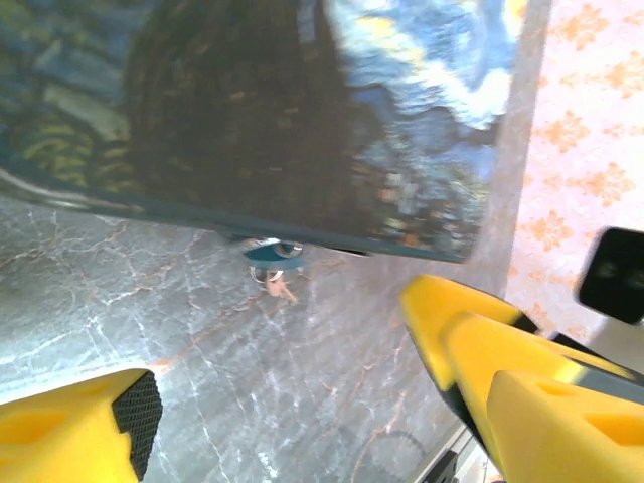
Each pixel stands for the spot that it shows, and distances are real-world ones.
[request] Straight-line distance, the spot at pixel 488,101 to the spot at pixel 577,371? Roughly is fine.
[reply] 10 cm
[request] I need to know: is the spot at pixel 122,351 over 9 cm from the camera?
[reply] yes
[request] Tell me which of the spot at pixel 567,62 and the spot at pixel 427,424 sits nearer to the lens.
[reply] the spot at pixel 427,424
[request] Tell me how far into the scene the spot at pixel 488,101 sits, measured from the camera. Roughly is fine.
[reply] 15 cm
[request] Tell me how far into the scene the spot at pixel 404,465 sits, measured from the camera. Roughly is fine.
[reply] 36 cm
[request] Can you tell how far the spot at pixel 466,457 is from the camera? Roughly is fine.
[reply] 49 cm
[request] Estimate the camera's range to the spot at pixel 577,371. Roughly is fine.
[reply] 12 cm
